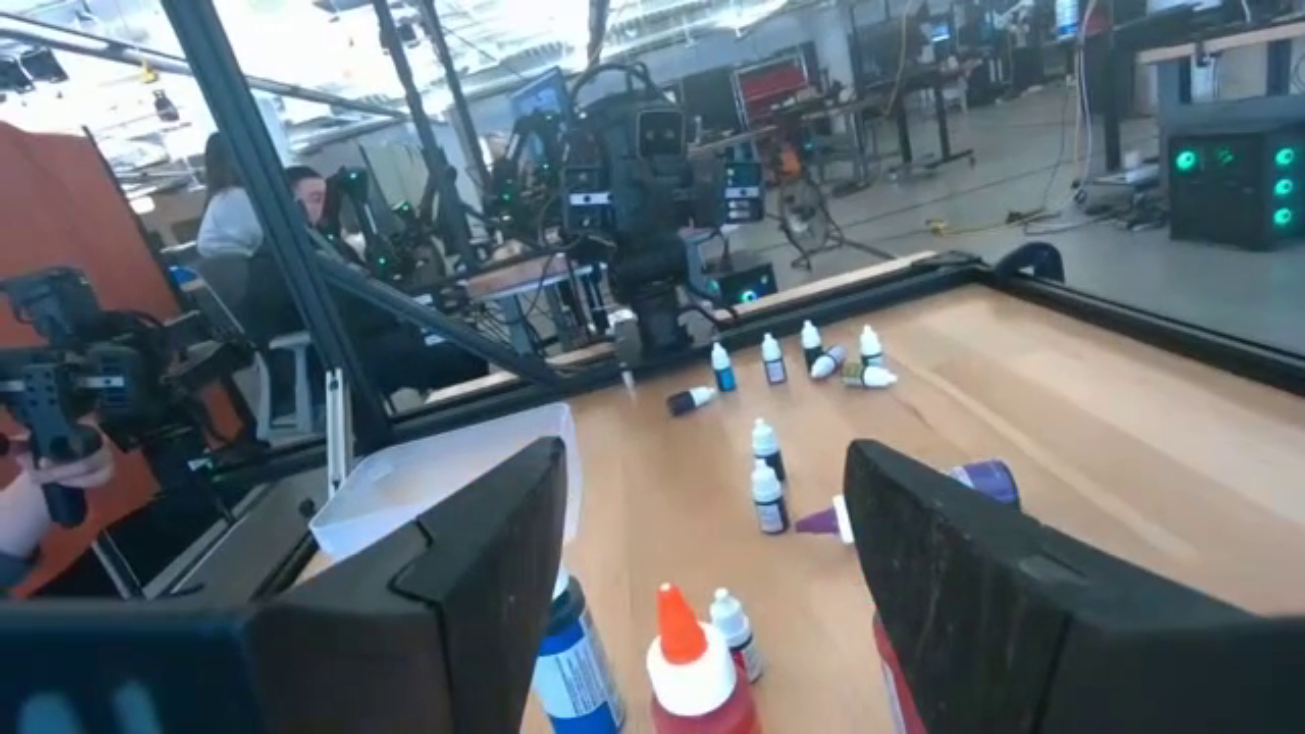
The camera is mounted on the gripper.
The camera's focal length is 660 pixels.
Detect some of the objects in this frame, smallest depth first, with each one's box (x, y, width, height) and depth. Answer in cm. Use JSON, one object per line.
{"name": "red bottle with orange cap", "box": [646, 583, 117, 151], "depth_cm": 20.5}
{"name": "blue bottle", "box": [532, 565, 94, 169], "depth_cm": 28.7}
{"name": "translucent plastic bin", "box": [310, 404, 273, 157], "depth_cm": 56.2}
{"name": "black computer tower", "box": [1166, 122, 139, 129], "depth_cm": 276.9}
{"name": "computer monitor", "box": [856, 18, 74, 66], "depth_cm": 445.3}

